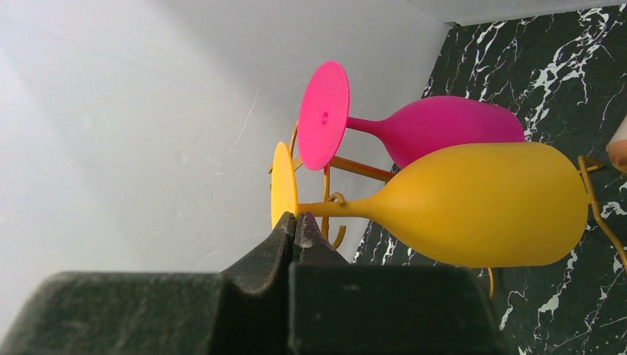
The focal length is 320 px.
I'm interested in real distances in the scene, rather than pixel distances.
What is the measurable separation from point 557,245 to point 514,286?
29.7 centimetres

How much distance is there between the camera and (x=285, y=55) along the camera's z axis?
1.923 feet

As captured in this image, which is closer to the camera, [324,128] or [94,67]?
[324,128]

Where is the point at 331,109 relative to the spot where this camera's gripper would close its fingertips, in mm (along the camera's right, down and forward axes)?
(19, -64, 59)

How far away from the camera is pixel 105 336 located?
0.029 metres

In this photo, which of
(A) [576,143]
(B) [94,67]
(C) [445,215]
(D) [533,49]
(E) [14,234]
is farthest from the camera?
(E) [14,234]

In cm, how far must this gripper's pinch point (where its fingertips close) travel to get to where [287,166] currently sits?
3.4

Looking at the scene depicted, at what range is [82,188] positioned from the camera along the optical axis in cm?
55.4

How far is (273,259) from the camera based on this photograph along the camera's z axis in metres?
0.087

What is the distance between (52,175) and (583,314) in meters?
0.772

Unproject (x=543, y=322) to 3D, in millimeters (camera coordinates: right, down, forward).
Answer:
(270, 167, 373)

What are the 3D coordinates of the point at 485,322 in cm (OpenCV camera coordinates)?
(1.6, 1.3, 3.0)

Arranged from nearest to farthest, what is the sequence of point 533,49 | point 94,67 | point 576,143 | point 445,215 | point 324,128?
point 445,215, point 324,128, point 576,143, point 533,49, point 94,67

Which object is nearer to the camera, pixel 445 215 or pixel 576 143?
pixel 445 215

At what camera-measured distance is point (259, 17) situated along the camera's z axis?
55.3cm

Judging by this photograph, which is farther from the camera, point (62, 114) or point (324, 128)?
point (62, 114)

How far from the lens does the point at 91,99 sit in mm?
516

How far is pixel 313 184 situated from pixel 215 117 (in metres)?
0.239

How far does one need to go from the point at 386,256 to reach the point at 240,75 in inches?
17.59

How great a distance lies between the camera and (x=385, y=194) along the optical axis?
17.5 centimetres

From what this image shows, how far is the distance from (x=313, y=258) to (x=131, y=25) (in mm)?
570

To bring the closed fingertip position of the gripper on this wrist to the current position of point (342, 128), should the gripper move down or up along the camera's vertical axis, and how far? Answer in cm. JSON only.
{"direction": "up", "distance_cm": 4.9}

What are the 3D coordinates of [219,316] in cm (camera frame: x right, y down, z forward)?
(-1.0, 1.5, 3.5)

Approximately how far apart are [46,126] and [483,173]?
2.061 feet

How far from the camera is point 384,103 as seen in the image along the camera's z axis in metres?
0.678

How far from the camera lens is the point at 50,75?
0.490m

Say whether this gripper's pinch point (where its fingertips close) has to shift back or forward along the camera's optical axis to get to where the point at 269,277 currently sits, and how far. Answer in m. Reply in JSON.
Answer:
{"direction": "back", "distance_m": 0.077}
